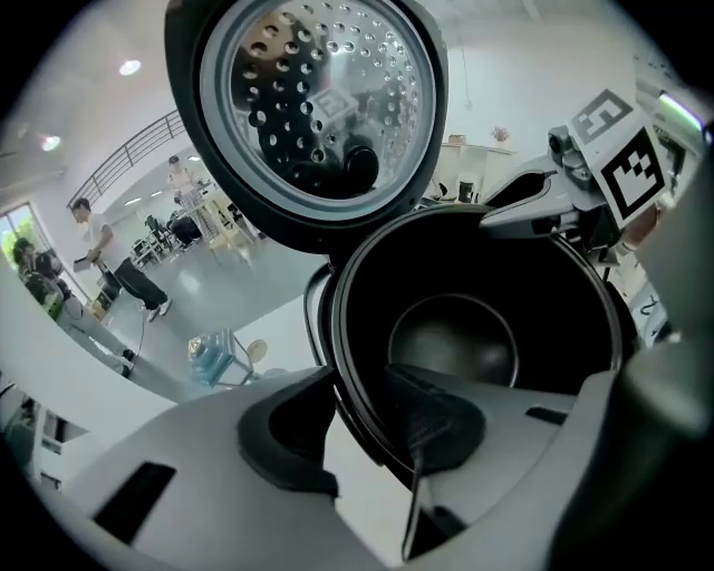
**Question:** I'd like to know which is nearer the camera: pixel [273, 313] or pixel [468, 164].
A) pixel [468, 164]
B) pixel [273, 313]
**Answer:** B

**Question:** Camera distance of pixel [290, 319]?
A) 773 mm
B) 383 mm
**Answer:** B

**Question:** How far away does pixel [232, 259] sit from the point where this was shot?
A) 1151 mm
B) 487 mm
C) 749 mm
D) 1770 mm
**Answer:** D

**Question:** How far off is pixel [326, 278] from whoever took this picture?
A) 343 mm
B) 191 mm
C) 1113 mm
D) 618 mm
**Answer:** B

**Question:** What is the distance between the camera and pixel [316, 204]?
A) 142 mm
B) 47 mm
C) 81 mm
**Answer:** A

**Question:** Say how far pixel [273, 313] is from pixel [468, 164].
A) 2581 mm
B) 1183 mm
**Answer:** A

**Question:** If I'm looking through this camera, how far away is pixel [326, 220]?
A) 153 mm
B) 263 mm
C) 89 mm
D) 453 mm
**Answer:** A

